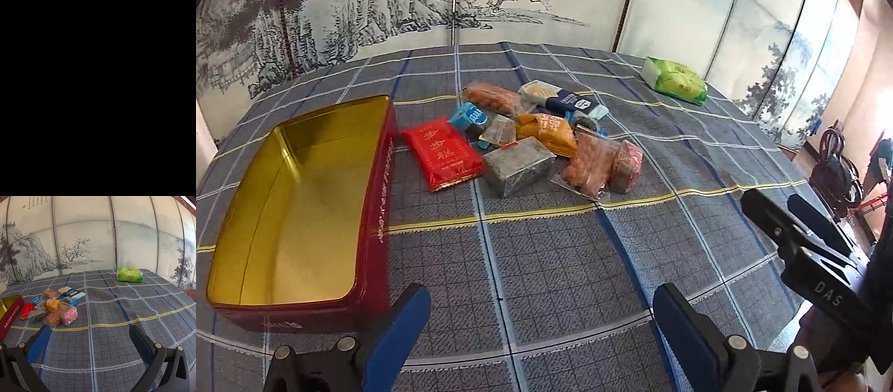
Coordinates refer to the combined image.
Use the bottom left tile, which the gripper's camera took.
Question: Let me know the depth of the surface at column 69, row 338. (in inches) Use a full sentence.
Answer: Seen from the camera, the surface at column 69, row 338 lies at a depth of 7.7 inches.

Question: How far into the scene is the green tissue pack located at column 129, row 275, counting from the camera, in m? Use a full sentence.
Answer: Relative to the camera, the green tissue pack located at column 129, row 275 sits at a depth of 0.450 metres.

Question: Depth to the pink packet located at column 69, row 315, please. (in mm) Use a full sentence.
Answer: The distance between the lens and the pink packet located at column 69, row 315 is 228 millimetres.

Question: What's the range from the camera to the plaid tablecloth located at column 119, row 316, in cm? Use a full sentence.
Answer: Along the camera's viewing axis, the plaid tablecloth located at column 119, row 316 is 25.5 centimetres out.

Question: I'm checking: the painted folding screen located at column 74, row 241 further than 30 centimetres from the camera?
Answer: Yes.

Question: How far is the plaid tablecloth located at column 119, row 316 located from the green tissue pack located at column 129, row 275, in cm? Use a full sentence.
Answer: The plaid tablecloth located at column 119, row 316 and the green tissue pack located at column 129, row 275 sit about 27.3 centimetres from each other.

